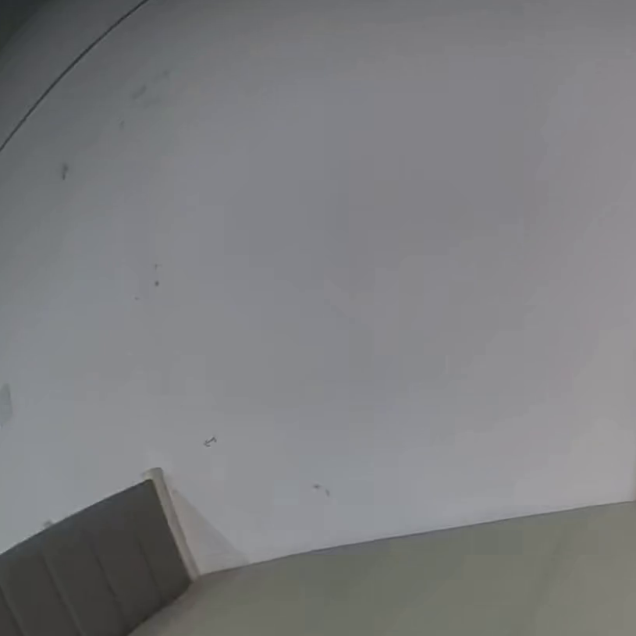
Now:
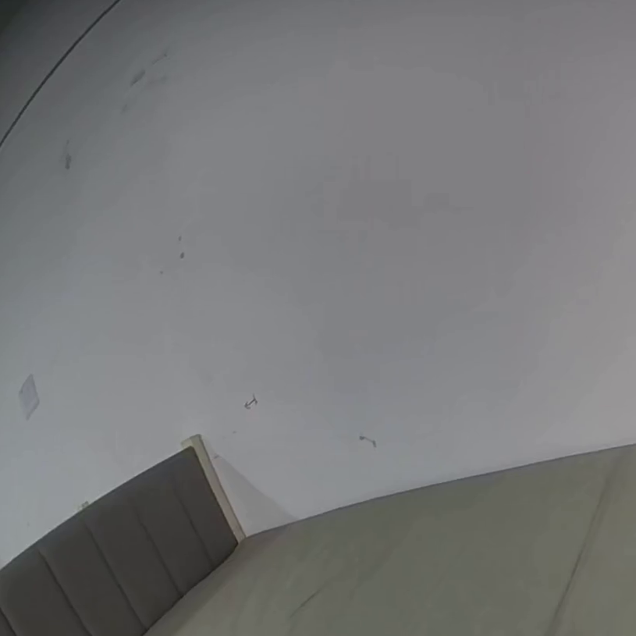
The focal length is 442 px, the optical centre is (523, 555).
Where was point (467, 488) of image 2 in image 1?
[417, 545]
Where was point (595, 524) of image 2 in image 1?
[537, 593]
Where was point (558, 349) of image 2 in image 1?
[517, 406]
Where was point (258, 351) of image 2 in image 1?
[222, 389]
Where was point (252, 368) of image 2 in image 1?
[215, 406]
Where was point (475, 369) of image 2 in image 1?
[433, 423]
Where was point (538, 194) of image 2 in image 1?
[506, 247]
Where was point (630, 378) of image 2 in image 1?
[588, 438]
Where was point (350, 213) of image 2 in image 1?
[321, 255]
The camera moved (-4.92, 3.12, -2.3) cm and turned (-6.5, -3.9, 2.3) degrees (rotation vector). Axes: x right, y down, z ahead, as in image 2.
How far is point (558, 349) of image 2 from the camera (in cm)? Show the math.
In image 1: (517, 406)
Lens distortion: too large to triangulate
Estimated depth ≈ 99.3 cm
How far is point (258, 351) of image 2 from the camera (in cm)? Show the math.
In image 1: (222, 389)
Lens distortion: too large to triangulate
Estimated depth ≈ 102.9 cm
